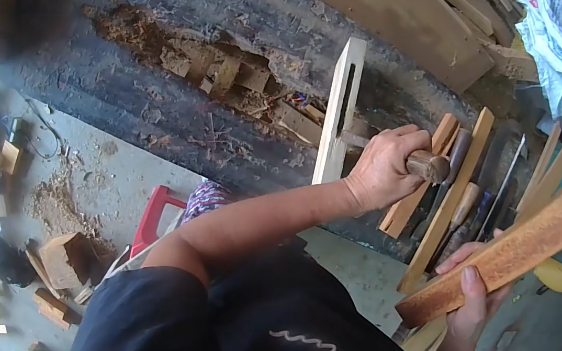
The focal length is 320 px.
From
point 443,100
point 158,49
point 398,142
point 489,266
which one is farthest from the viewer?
point 443,100

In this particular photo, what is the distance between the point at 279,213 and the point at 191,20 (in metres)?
0.402

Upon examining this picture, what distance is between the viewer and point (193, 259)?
28.8 cm

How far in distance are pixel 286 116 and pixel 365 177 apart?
908 millimetres

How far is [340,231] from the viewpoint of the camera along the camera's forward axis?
618 millimetres

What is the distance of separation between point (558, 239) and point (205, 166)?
1.702ft

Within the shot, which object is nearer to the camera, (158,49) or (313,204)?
(313,204)

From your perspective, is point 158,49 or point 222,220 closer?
point 222,220

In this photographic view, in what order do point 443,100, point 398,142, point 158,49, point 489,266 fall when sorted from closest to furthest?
point 489,266, point 398,142, point 158,49, point 443,100

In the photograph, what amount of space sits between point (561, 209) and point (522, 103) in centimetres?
157.0

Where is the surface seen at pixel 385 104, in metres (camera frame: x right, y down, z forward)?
(0.201, -0.141, 0.596)

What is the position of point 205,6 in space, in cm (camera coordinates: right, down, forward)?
(-14.1, -30.6, 51.6)

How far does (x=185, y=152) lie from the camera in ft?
1.790

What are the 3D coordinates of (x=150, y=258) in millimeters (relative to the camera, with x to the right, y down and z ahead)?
(-125, 75, 280)

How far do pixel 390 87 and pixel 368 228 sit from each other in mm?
288

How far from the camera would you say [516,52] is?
99.6 cm

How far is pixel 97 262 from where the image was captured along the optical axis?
3.841 ft

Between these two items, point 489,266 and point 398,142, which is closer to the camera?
point 489,266

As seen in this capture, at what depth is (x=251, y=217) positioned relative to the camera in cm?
32.8

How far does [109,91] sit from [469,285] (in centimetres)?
60.7

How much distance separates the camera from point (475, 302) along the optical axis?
253mm

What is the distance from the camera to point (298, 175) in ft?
1.935

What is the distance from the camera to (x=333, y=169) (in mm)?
543
